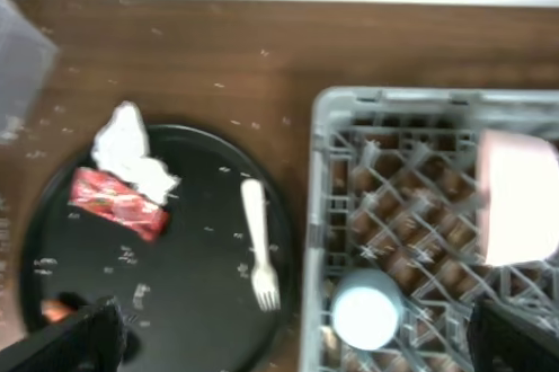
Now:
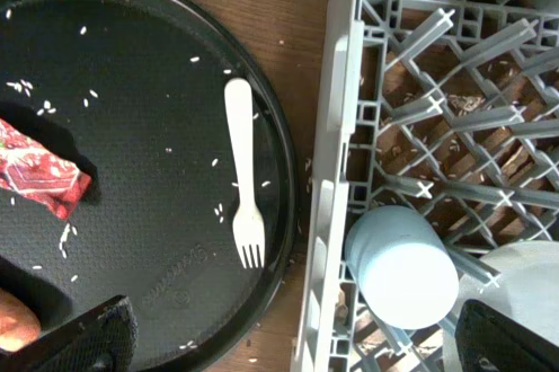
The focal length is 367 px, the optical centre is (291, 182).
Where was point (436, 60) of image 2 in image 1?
[391, 166]
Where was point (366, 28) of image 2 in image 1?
[335, 149]
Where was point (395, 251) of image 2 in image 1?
[348, 291]
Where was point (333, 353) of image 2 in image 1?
out of view
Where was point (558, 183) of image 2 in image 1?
hidden
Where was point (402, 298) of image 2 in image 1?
[354, 323]
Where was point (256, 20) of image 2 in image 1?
[267, 148]
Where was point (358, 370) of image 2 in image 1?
out of view
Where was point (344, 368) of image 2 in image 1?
out of view
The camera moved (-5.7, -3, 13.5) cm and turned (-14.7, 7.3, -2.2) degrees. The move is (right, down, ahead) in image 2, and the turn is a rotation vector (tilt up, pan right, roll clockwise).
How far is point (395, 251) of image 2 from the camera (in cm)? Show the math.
In image 1: (348, 291)
Lens distortion: small
Corrected for the turn = (348, 291) rotated by (14.7, -7.3, 2.2) degrees = (297, 194)
Disparity in x = 297 - 395 = -98 px
Pixels from centre = 297 - 291 = 6 px
Depth = (focal length × move right - pixels from centre × move ahead) / disparity = (367 × (-5.7) - 6 × 13.5) / (-98) = (-2091.9 - 81) / (-98) = -2172.9 / (-98) = 22.2 cm
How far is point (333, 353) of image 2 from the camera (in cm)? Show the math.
In image 1: out of view, so can't triangulate
Depth ≈ 31.4 cm
